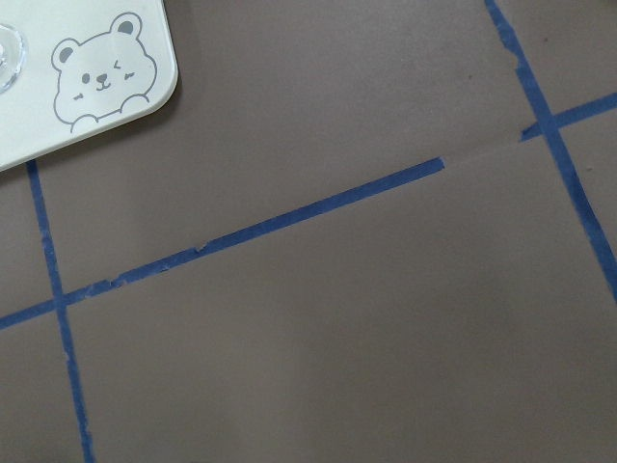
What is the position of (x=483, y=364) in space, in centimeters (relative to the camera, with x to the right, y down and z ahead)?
(11.4, 8.8, 29.1)

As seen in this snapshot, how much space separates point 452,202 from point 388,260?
0.198 feet

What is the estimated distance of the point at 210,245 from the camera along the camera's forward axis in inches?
13.58

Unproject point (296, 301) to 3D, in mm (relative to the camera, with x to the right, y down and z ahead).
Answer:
(-10, 52, 324)

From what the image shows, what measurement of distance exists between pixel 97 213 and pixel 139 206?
3.9cm

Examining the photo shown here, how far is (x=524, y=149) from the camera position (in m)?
0.302

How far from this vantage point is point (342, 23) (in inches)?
13.53

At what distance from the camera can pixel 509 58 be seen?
0.312 m

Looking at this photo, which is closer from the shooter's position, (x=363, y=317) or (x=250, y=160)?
(x=363, y=317)

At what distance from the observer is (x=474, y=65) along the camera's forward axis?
31.7cm

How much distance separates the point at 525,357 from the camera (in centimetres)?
28.6

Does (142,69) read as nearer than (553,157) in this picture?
No

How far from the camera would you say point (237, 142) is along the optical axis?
351mm

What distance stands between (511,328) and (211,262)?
0.217m

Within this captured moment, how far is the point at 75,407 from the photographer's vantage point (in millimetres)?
354

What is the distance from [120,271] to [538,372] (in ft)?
1.027

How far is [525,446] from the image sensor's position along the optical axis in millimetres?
280

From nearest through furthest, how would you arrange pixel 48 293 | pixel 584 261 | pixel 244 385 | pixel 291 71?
pixel 584 261 < pixel 244 385 < pixel 291 71 < pixel 48 293

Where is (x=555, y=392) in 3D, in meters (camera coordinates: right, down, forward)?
(0.155, 0.102, 0.280)

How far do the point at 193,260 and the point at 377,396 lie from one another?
16.9 centimetres

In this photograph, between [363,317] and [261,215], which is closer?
[363,317]

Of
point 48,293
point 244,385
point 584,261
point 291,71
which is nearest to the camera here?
point 584,261

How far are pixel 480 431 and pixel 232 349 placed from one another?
0.583 feet
